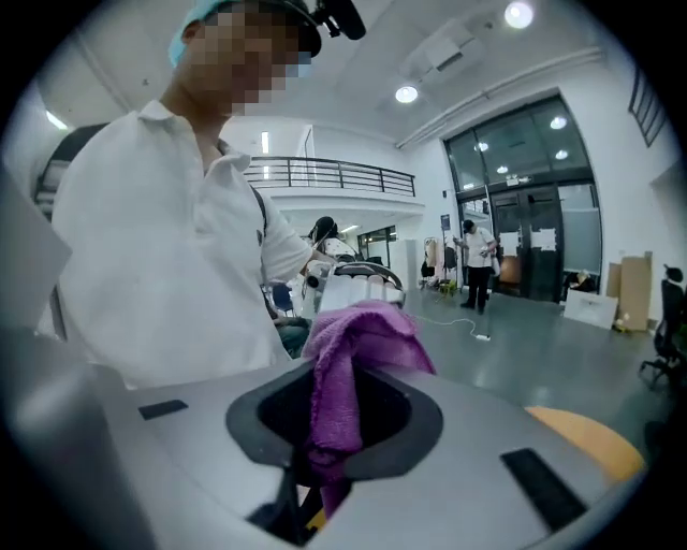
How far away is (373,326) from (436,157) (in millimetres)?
6306

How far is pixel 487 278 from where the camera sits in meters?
2.383

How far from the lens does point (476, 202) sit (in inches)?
142.36

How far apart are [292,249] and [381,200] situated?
4664 mm

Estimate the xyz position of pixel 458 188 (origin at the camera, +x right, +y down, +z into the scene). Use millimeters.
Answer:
(3649, -2712, 3840)

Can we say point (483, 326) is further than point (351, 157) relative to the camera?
No

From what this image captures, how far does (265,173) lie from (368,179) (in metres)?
2.925

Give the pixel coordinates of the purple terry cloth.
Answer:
[350, 365]

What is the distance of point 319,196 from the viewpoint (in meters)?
3.788

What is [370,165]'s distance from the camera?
4.331m

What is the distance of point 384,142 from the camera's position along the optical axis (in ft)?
14.769

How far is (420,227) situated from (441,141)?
9.570ft

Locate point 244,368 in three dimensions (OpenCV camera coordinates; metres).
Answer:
(-0.169, 0.163, 0.245)

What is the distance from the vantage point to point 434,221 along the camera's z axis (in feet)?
15.153

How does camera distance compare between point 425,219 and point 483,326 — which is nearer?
point 483,326

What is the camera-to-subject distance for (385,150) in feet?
14.933

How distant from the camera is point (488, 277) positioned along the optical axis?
236.3 centimetres
